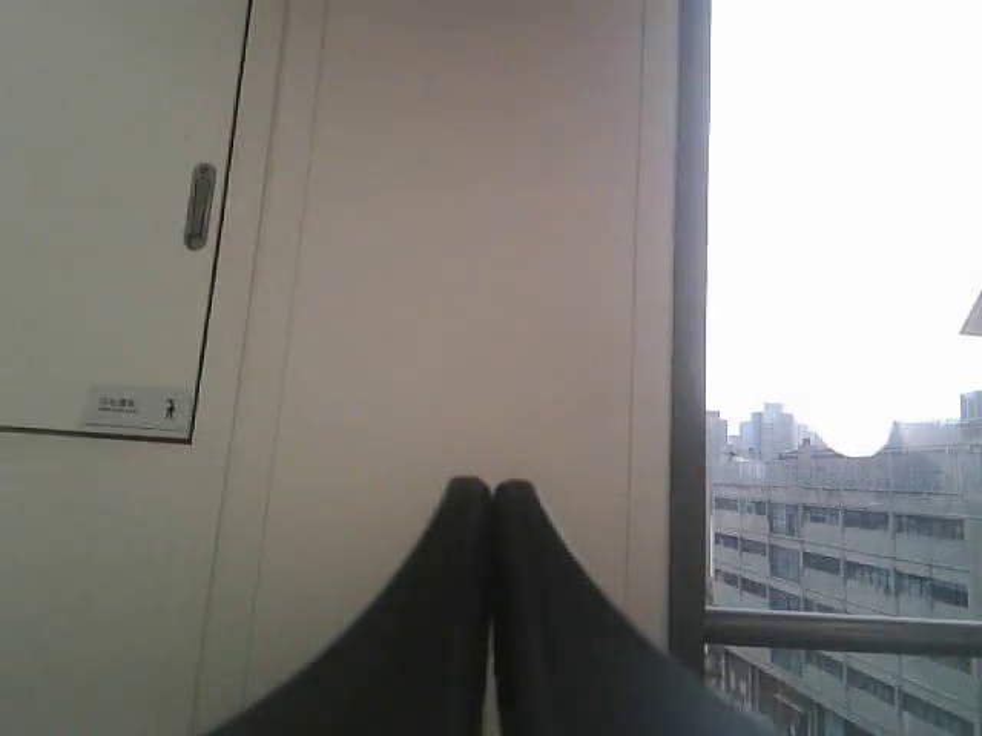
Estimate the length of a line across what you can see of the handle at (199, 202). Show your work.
True size ≈ 13.3 cm
Opposite edges: (193, 250), (206, 162)
Size in the image = √((206 − 193)² + (250 − 162)²) = 89 px
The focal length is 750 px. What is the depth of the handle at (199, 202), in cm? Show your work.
Distance = focal length × true size ÷ size in the image = 750 × 13.3 ÷ 89 = 112.1 cm
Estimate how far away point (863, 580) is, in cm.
123.5
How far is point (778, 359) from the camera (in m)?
1.255
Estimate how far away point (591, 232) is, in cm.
115.9
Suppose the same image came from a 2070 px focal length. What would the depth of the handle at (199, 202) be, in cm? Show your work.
Distance = focal length × true size ÷ size in the image = 2070 × 13.3 ÷ 89 = 309.3 cm
